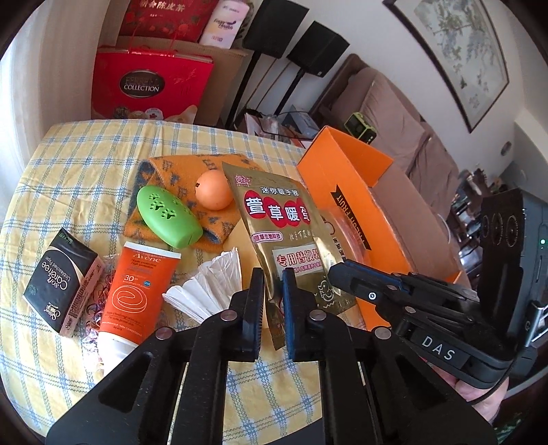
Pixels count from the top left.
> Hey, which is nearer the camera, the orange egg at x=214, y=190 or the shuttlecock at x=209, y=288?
the shuttlecock
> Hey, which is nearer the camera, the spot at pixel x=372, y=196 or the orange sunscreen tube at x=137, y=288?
the orange sunscreen tube at x=137, y=288
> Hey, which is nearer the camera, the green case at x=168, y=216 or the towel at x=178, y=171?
the green case
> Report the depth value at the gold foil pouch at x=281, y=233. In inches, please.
roughly 5.4in
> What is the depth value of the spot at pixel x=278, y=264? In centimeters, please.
roughly 12.7cm
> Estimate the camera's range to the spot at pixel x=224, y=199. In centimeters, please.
roughly 19.1cm
